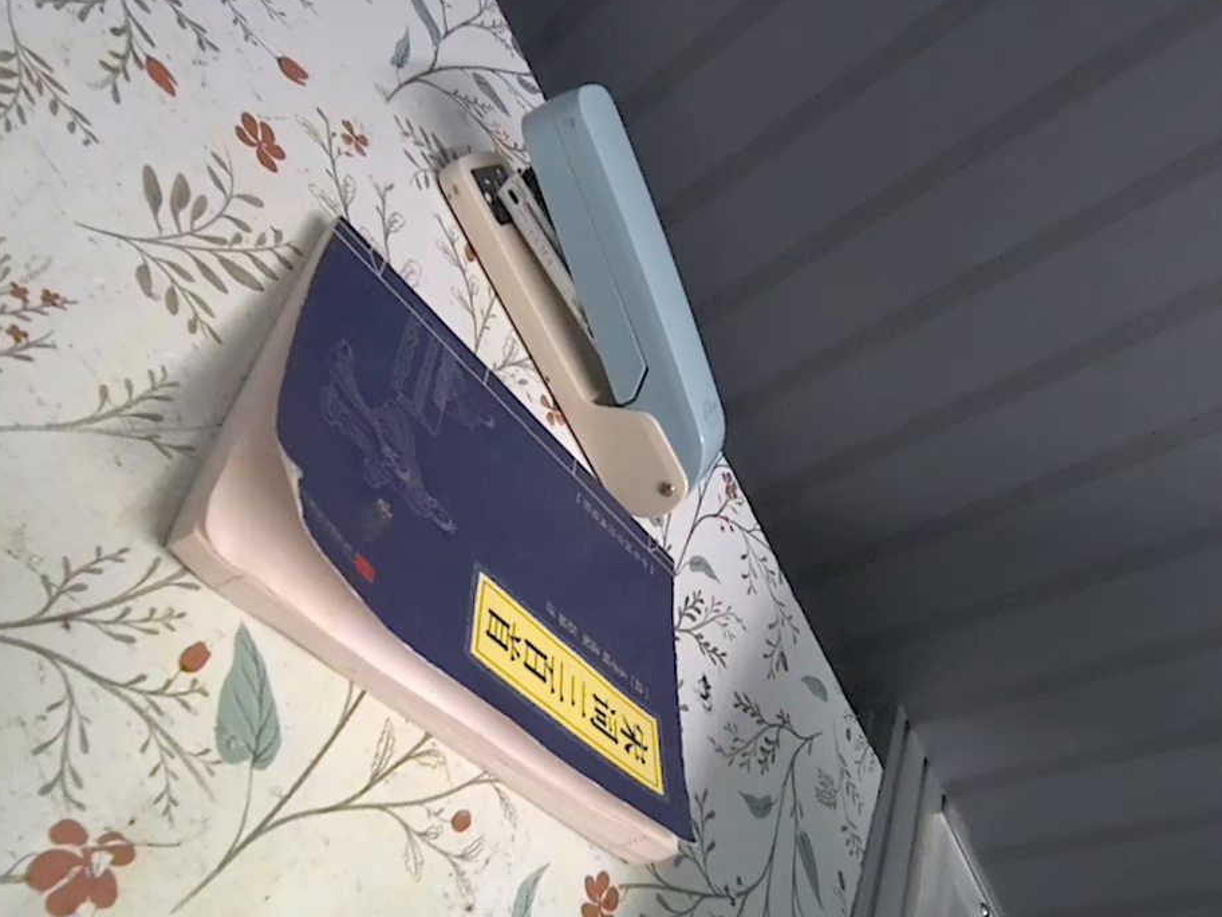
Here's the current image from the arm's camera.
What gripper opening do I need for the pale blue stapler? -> 2.5 inches
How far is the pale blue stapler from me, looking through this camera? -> 13.3 inches
